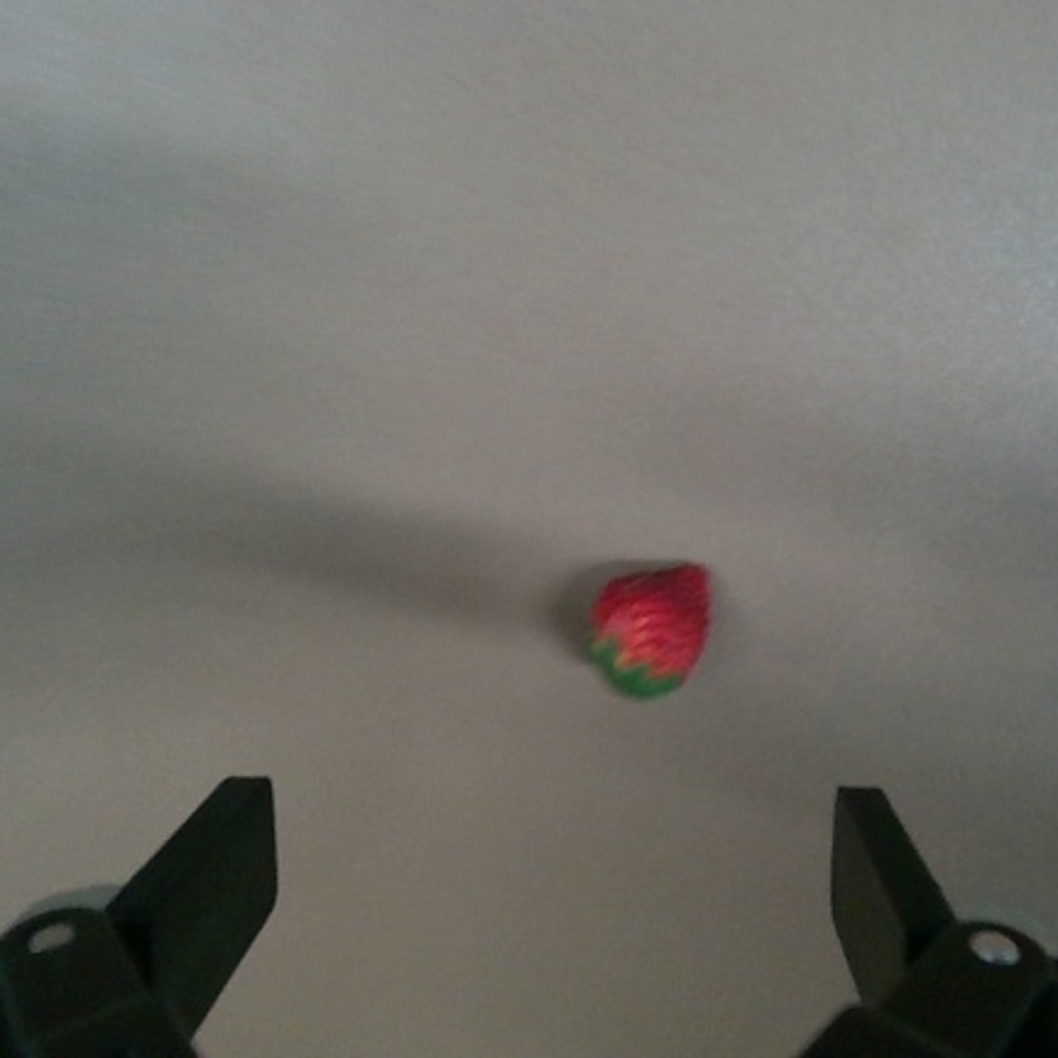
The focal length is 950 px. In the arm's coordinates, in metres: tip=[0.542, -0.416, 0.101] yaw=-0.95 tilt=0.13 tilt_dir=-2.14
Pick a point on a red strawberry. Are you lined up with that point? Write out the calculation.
Red strawberry: pixel (647, 615)
Spot straight below the gripper: (559, 635)
Error right in the picture ~ 0.023 m
Error up in the picture ~ 0.010 m
Picture right, in the arm's axes = (cos(yaw), sin(yaw)) = (cos(-0.95), sin(-0.95)) = (0.582, -0.813)
Picture up, in the arm's axes = (-sin(yaw), cos(yaw)) = (0.813, 0.582)
Move = error right * picture right + error up * picture up = 0.023 * (0.582, -0.813) + 0.010 * (0.813, 0.582) = (0.022, -0.013) m
Goal = tip + move = (0.542, -0.416) + (0.022, -0.013) = (0.564, -0.429) m
Distance to move = sqrt(0.022**2 + (-0.013)**2) = 0.026 m
Lined up (within 0.02 m)? 0.026 >= 0.02, so no
